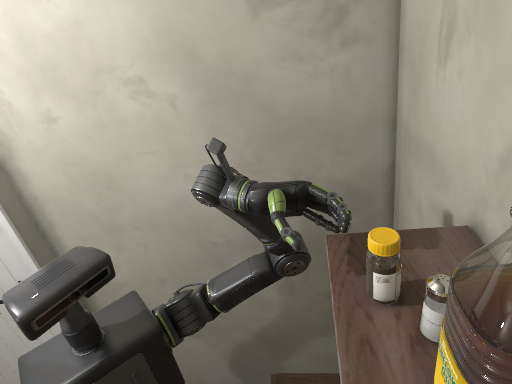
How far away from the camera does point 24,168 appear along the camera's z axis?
122.5 cm

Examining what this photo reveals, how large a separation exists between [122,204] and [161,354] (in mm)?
639

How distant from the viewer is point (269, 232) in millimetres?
694

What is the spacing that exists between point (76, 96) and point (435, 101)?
101.7 cm

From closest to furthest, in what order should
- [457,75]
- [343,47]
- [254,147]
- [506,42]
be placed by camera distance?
1. [506,42]
2. [457,75]
3. [343,47]
4. [254,147]

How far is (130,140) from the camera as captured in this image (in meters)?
1.118

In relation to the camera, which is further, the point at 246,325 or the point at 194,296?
the point at 246,325

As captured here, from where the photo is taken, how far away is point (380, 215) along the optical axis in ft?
3.786

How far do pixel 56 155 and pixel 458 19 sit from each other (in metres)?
1.224

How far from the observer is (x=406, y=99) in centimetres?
86.9

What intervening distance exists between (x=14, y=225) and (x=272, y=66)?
1114 mm

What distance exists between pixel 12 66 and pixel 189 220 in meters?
0.742

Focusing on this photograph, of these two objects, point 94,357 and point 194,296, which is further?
point 194,296

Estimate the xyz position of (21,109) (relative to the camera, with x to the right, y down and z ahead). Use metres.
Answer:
(-0.776, -0.273, 1.107)

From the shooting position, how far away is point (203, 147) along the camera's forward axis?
1101mm

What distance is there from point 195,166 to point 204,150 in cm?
7.1

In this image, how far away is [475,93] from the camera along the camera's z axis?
19.95 inches

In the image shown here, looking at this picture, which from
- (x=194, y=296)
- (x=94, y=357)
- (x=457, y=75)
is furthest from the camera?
(x=194, y=296)

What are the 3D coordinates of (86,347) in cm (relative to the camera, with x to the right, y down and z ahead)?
(-36.5, 33.4, 71.9)

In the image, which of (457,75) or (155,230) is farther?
(155,230)

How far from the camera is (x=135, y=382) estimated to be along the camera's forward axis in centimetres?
76.5

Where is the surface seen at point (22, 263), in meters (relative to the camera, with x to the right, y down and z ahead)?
(-0.926, 0.284, 1.326)

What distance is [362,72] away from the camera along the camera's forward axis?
0.931 metres
